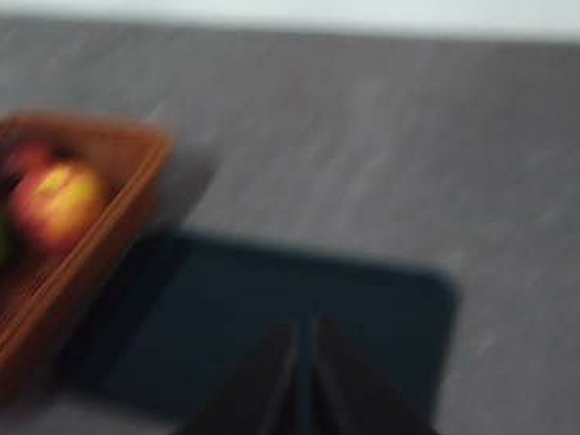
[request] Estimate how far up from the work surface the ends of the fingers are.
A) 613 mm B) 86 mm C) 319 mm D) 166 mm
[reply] C
